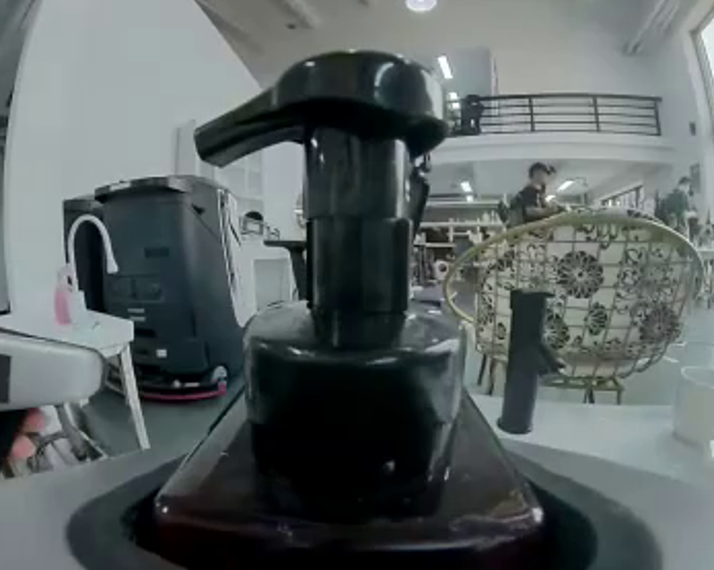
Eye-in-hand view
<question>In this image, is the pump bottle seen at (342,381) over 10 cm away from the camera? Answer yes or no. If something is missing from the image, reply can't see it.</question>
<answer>No.</answer>
